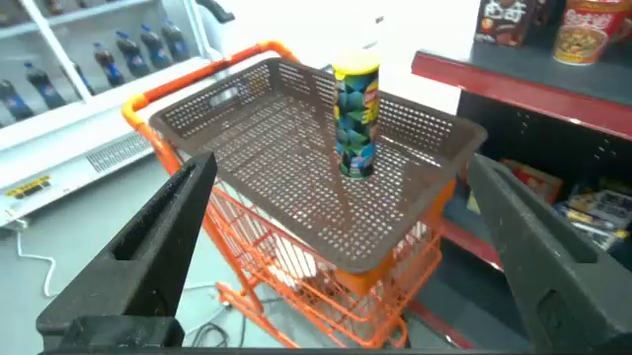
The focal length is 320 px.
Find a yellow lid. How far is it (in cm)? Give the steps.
Position in the image: (358, 62)
Opposite edges: (334, 62), (378, 62)
Apparent size = 378 − 334 = 44 px
Physical size ≈ 6.0 cm
Depth = focal length × physical size ÷ apparent size = 320 × 6.0 ÷ 44 = 43.6 cm
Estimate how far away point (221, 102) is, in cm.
71.7
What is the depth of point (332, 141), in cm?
63.6
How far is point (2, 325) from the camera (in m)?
1.29
